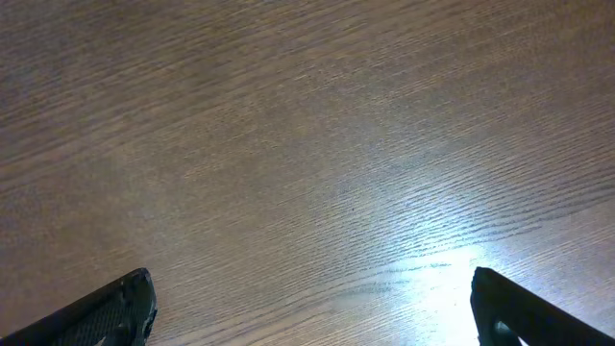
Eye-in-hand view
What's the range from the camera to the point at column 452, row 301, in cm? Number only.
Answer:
24.7
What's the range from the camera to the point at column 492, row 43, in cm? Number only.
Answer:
20.5
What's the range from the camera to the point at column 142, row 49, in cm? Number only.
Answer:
18.3
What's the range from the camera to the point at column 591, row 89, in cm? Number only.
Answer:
21.9
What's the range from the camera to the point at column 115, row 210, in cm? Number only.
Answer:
20.2
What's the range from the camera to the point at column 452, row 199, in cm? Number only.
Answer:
22.6
